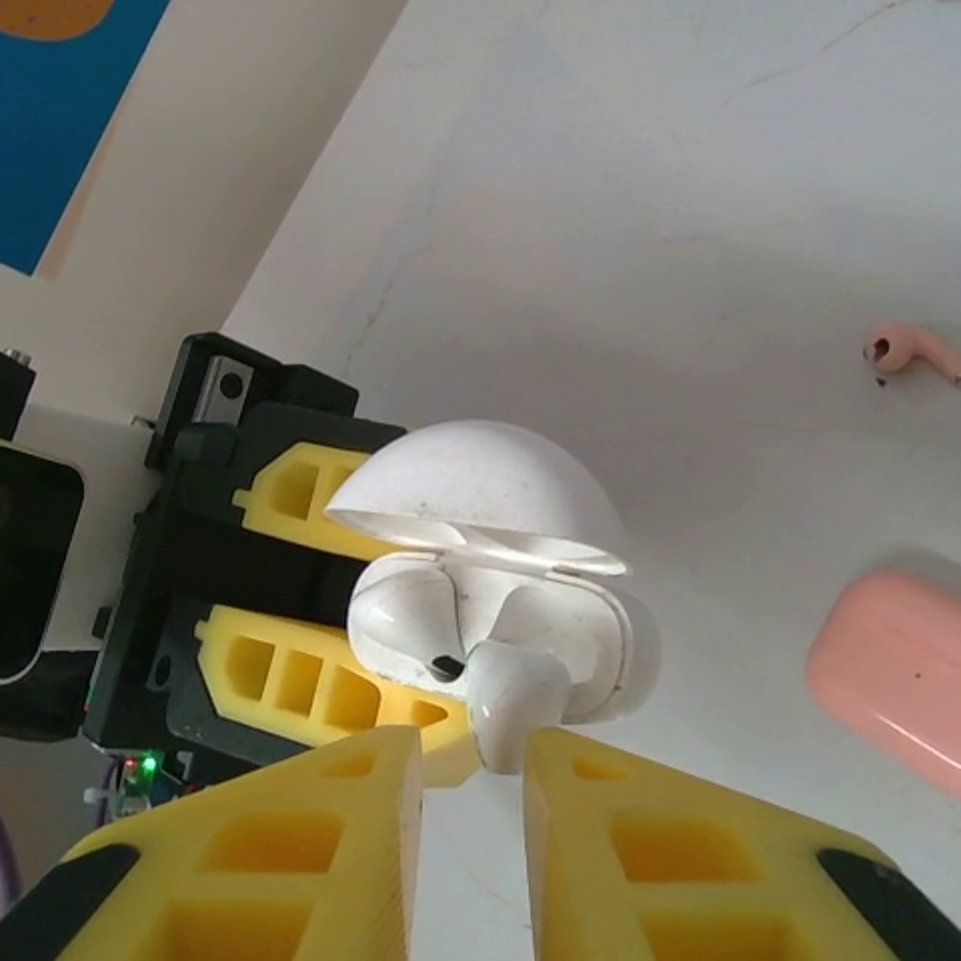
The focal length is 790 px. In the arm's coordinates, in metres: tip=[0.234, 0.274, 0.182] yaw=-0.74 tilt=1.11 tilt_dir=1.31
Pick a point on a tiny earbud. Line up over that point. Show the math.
Tiny earbud: at (407, 611)
Where the gripper would land: (504, 766)
Offset right in the picture ≈ -0.015 m
Offset up in the picture ≈ 0.022 m
Picture right, in the arm's axes = (cos(yaw), sin(yaw)) = (cos(-0.74), sin(-0.74)) = (0.738, -0.674)
Picture up, in the arm's axes = (-sin(yaw), cos(yaw)) = (0.674, 0.738)
Move = offset right × picture right + offset up × picture up = -0.015 × (0.738, -0.674) + 0.022 × (0.674, 0.738) = (0.004, 0.026) m
Goal = tip + move = (0.234, 0.274) + (0.004, 0.026) = (0.238, 0.300) m
Length of the move = √(0.004² + 0.026²) = 0.026 m
Lined up before the move (within 0.02 m)? 0.026 ≥ 0.02, so no
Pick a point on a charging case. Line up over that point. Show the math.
Charging case: at (491, 505)
Where the gripper would land: (504, 766)
Offset right in the picture ≈ 0.004 m
Offset up in the picture ≈ 0.032 m
Picture right, in the arm's axes = (cos(yaw), sin(yaw)) = (cos(-0.74), sin(-0.74)) = (0.738, -0.674)
Picture up, in the arm's axes = (-sin(yaw), cos(yaw)) = (0.674, 0.738)
Move = offset right × picture right + offset up × picture up = 0.004 × (0.738, -0.674) + 0.032 × (0.674, 0.738) = (0.025, 0.021) m
Goal = tip + move = (0.234, 0.274) + (0.025, 0.021) = (0.259, 0.295) m
Length of the move = √(0.025² + 0.021²) = 0.033 m
Lined up before the move (within 0.02 m)? 0.033 ≥ 0.02, so no
